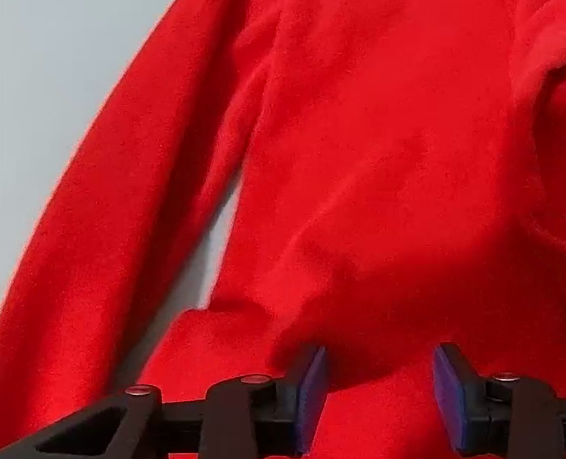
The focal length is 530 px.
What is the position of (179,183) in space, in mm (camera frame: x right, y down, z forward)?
(-41, -18, 208)

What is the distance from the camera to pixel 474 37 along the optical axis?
0.741 feet

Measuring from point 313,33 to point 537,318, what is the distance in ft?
0.51

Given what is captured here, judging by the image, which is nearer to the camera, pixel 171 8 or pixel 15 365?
pixel 15 365

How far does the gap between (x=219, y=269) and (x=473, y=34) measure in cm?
15.6

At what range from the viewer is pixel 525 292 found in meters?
0.16

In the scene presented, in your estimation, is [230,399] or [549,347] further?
[549,347]

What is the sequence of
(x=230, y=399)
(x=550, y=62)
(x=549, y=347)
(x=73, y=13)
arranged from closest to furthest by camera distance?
1. (x=230, y=399)
2. (x=549, y=347)
3. (x=550, y=62)
4. (x=73, y=13)

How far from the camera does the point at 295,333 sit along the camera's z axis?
6.31 inches

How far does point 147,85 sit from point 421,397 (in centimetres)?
16.6

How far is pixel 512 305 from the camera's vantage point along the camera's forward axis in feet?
0.53

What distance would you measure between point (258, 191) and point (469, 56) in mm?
113

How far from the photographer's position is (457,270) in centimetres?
16.6

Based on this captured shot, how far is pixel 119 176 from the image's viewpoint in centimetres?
20.0

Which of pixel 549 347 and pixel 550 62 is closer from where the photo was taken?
pixel 549 347

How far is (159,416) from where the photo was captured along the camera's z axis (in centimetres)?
9.3

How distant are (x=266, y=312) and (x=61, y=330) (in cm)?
7.3

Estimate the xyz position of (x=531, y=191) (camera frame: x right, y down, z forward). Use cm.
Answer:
(9.0, -1.4, 18.1)

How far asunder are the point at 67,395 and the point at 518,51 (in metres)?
0.23

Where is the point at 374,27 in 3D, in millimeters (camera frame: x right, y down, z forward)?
(39, -93, 232)

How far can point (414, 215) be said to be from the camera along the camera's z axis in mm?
182

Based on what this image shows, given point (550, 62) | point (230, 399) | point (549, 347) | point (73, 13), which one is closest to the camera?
point (230, 399)

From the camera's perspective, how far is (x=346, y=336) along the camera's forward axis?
160 mm
